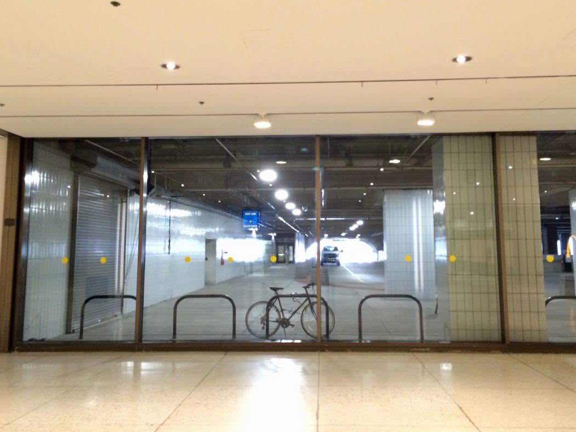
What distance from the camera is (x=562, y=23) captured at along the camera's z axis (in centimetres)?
302

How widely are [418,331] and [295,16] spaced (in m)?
5.13

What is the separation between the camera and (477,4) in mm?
2831

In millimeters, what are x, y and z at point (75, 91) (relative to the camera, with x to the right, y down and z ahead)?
(-2165, -1277, 4362)

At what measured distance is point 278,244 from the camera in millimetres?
8473

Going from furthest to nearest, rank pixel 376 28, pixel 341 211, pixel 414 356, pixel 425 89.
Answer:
pixel 341 211 > pixel 414 356 > pixel 425 89 > pixel 376 28

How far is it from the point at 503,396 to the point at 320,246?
3046mm

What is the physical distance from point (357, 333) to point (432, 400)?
2785 millimetres

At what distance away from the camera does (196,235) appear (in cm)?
1045

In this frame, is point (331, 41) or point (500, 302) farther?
point (500, 302)

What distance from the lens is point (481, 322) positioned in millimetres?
5786

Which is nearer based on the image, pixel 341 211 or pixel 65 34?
pixel 65 34

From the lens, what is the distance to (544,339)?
5.64 metres

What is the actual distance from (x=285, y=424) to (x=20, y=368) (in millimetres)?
3572

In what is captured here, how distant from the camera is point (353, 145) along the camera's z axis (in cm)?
652

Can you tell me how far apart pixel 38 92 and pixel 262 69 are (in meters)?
2.39

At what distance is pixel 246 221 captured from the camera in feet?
29.7

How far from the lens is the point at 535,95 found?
14.4ft

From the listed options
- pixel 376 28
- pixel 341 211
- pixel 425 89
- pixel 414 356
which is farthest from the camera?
pixel 341 211

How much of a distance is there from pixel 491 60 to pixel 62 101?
14.4 ft

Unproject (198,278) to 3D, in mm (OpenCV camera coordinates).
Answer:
(-2210, 1543, 10508)

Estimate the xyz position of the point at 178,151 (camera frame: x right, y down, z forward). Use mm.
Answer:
(-1782, -1044, 6878)
